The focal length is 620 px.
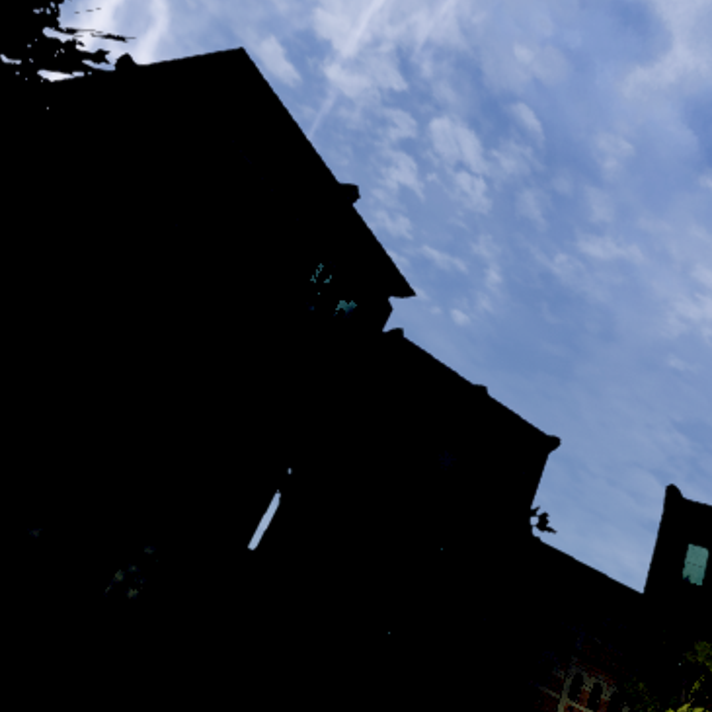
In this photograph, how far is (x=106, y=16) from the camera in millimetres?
76293

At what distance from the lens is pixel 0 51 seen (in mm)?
7855

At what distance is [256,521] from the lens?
21.5 m

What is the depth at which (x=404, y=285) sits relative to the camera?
24611 mm

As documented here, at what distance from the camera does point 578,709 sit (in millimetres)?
28532

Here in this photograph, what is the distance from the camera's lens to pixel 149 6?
256 ft

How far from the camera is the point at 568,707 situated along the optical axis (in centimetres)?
2846
